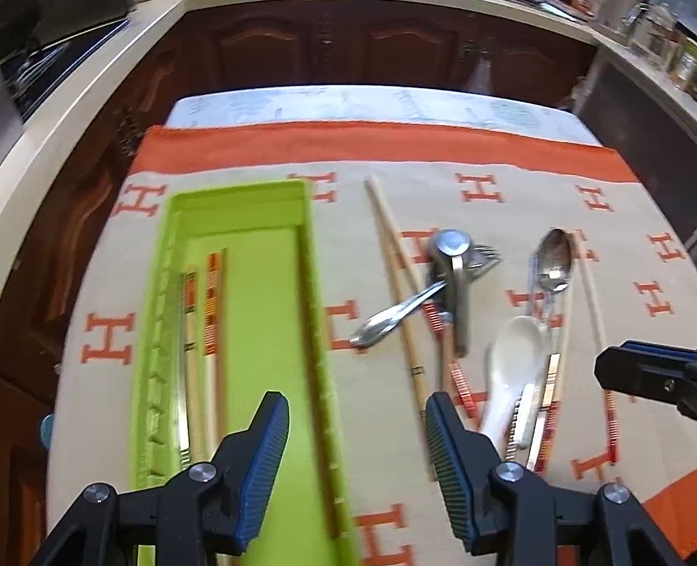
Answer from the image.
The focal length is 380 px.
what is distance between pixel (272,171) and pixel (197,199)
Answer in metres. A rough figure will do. approx. 0.10 m
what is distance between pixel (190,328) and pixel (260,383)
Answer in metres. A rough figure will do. approx. 0.07 m
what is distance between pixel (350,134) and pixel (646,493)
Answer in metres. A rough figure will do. approx. 0.47 m
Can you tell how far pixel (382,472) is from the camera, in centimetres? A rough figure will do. approx. 21 cm
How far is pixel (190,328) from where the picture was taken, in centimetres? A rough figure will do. approx. 25 cm
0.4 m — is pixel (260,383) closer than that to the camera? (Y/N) Y
